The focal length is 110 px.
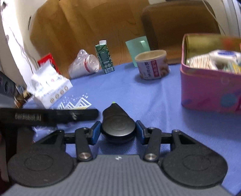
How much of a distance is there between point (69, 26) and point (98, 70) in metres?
0.318

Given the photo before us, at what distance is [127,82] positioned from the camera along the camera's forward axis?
0.304 metres

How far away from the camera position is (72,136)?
88 millimetres

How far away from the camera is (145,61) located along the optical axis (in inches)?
9.78

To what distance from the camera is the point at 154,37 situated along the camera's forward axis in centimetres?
41.7

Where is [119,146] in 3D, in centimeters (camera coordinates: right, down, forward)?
(0.3, 6.8, 14.6)

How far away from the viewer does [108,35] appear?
1.613 feet

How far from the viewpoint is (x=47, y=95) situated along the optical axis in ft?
1.112

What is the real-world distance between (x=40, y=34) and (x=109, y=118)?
773 mm

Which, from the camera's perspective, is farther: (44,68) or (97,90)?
(44,68)

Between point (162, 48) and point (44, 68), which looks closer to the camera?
point (44, 68)

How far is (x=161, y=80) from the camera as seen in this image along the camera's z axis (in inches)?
9.88

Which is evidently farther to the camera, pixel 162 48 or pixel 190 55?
pixel 162 48

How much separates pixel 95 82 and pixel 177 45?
1.221 feet

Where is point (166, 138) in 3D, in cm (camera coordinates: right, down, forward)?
(4.2, 3.6, 8.6)

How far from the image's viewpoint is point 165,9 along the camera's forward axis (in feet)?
1.083

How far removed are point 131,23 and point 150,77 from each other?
0.328 m
